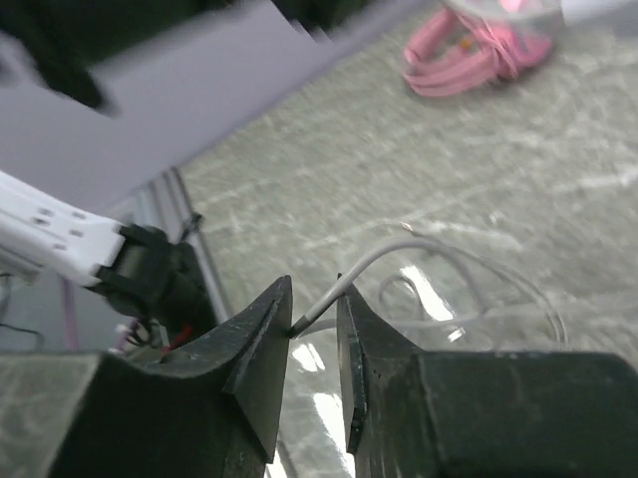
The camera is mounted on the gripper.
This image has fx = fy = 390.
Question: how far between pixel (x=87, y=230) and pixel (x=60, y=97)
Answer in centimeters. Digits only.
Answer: 30.3

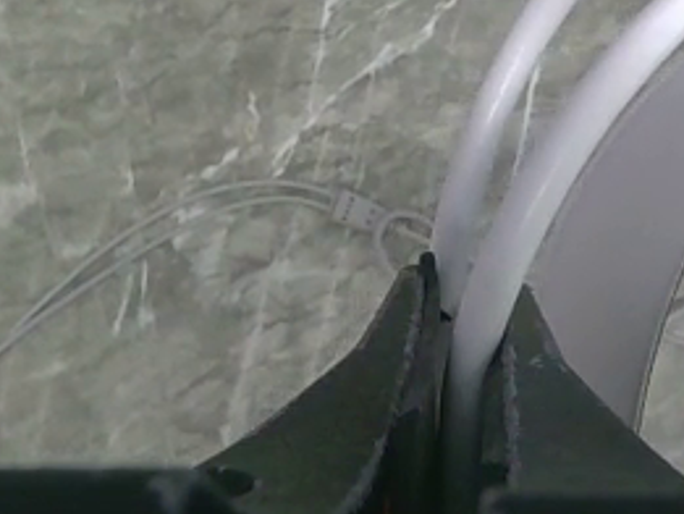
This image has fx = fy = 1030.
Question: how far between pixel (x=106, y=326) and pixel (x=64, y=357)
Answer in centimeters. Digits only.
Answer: 1.9

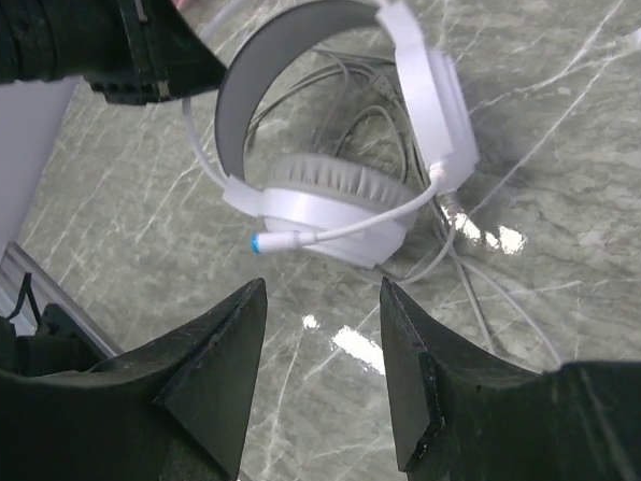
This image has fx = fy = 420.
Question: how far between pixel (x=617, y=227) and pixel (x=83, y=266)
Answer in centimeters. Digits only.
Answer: 60.8

